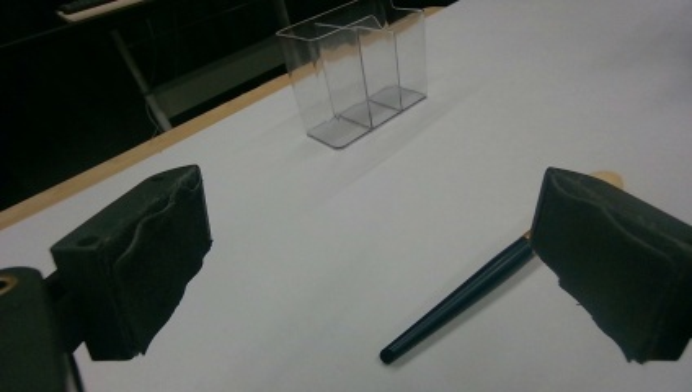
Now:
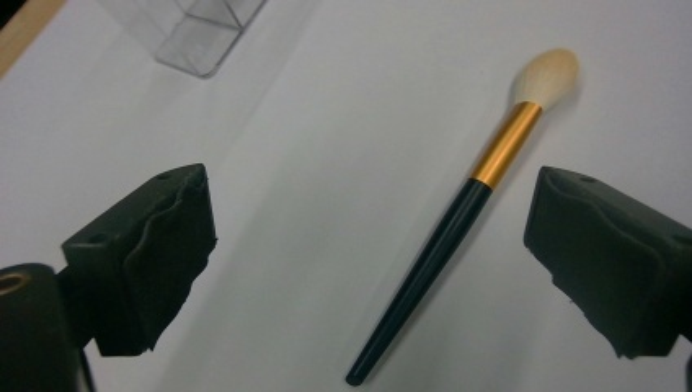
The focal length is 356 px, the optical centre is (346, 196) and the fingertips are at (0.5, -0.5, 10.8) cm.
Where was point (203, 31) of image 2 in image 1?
[343, 126]
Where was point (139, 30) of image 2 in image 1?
[306, 116]
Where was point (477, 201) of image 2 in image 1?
[523, 252]
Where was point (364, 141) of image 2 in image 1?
[440, 205]
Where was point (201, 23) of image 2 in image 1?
[344, 122]
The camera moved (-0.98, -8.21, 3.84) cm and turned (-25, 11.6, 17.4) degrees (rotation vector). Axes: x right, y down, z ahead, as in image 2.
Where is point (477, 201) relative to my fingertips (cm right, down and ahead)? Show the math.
Same point in image 1: (523, 252)
Lens distortion: small
With the camera's turn undone = (523, 252) rotated by (25, -11.6, -17.4) degrees = (432, 52)
Parallax in y = 52 - 201 = -149 px
Pixels from centre = 52 - 196 = -144 px
Depth = (focal length × move down - pixels from centre × move ahead) / parallax = (356 × (-8.21) - (-144) × 3.84) / (-149) = (-2922.76 - (-552.96)) / (-149) = -2369.8 / (-149) = 15.9 cm
Right of the camera = (x - centre x) × depth / focal length = (477 - 346) × 15.9 / 356 = 5.9 cm
Down from the camera = (y - centre y) × depth / focal length = (201 - 196) × 15.9 / 356 = 0.2 cm
From the fingertips = (right, down, depth) - fingertips = (5.9, 0.2, 15.9) - (0.5, -0.5, 10.8) = (5.4, 0.7, 5.1) cm
Between the fingers? no
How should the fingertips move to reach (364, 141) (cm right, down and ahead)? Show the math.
Same point in image 1: (440, 205)
Lens distortion: small
With the camera's turn undone = (440, 205) rotated by (25, -11.6, -17.4) degrees = (345, 25)
Parallax in y = 25 - 141 = -116 px
Pixels from centre = 25 - 196 = -171 px
Depth = (focal length × move down - pixels from centre × move ahead) / parallax = (356 × (-8.21) - (-171) × 3.84) / (-116) = (-2922.76 - (-656.64)) / (-116) = -2266.12 / (-116) = 19.5 cm
Right of the camera = (x - centre x) × depth / focal length = (364 - 346) × 19.5 / 356 = 1.0 cm
Down from the camera = (y - centre y) × depth / focal length = (141 - 196) × 19.5 / 356 = -3.0 cm
From the fingertips = (right, down, depth) - fingertips = (1.0, -3.0, 19.5) - (0.5, -0.5, 10.8) = (0.5, -2.5, 8.7) cm
Between the fingers? no
